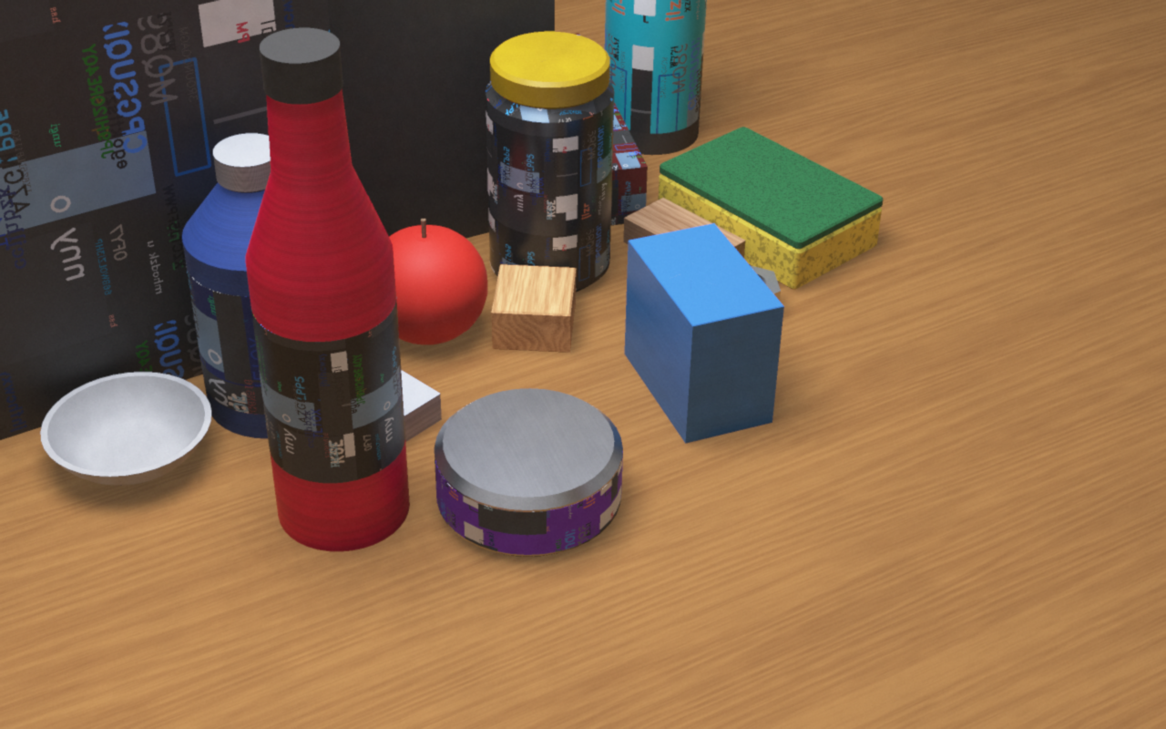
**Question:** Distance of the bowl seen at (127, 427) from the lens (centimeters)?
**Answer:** 80.9 cm

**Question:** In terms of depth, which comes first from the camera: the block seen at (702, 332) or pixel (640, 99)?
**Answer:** the block seen at (702, 332)

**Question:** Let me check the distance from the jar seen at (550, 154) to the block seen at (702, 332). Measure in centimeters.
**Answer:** 14.0 cm

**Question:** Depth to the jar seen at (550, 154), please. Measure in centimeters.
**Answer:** 85.1 cm

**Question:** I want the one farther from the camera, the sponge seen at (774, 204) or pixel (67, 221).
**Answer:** the sponge seen at (774, 204)

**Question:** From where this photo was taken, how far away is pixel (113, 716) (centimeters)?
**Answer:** 66.9 cm

